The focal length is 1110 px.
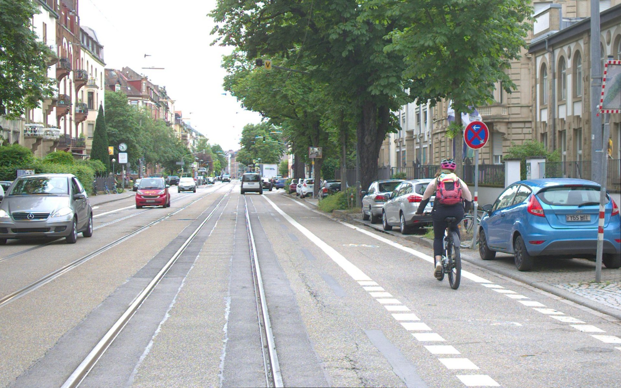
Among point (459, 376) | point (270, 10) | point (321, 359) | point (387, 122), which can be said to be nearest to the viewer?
point (459, 376)

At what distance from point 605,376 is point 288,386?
2.61 m

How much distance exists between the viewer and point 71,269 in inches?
701

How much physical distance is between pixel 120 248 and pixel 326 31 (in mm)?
24656

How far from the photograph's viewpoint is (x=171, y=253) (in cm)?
2070

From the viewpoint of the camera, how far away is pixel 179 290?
47.8ft

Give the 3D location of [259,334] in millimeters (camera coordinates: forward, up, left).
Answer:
(10448, -1355, 464)

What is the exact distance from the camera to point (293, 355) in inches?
363

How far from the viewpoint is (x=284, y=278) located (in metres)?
16.1

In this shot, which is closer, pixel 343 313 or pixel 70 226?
pixel 343 313

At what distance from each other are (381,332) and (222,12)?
37.4 metres

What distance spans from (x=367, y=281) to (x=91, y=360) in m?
7.20

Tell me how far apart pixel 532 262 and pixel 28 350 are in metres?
9.95

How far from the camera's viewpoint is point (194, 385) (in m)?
7.94

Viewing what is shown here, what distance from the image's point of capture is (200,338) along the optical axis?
1021 cm

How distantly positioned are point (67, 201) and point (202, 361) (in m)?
16.7

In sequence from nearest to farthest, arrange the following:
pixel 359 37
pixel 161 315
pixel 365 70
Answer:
pixel 161 315 → pixel 359 37 → pixel 365 70

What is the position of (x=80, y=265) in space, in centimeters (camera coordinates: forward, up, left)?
(1848, -125, 381)

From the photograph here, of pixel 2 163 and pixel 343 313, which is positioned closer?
pixel 343 313

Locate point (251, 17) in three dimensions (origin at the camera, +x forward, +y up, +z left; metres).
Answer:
(49.48, 7.66, 2.56)

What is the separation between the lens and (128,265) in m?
18.1

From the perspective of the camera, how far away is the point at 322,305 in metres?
12.9

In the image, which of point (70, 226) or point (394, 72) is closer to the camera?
point (70, 226)
